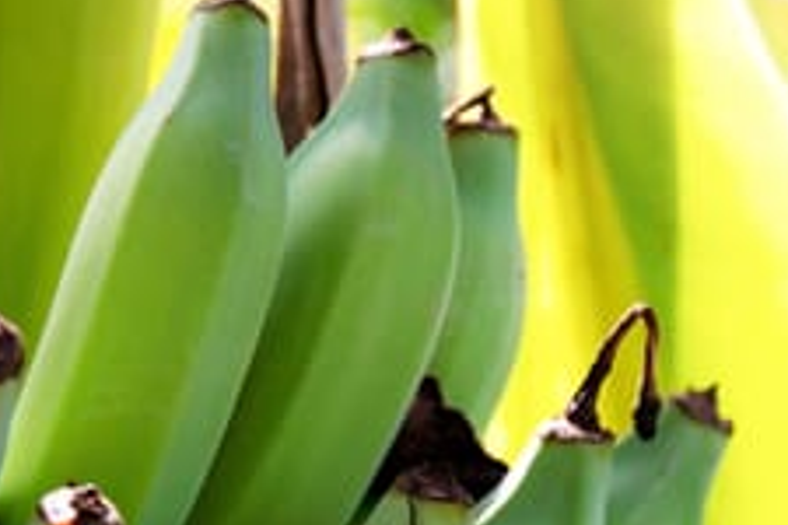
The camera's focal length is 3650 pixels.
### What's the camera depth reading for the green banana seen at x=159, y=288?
646 mm

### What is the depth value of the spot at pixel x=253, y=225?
649 mm

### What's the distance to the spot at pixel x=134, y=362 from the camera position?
648 mm

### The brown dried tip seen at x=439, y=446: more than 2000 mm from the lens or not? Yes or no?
no

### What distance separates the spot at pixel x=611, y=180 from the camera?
781 mm

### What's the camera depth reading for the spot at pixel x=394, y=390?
681 mm

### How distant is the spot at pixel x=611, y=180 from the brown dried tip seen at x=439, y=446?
107 mm

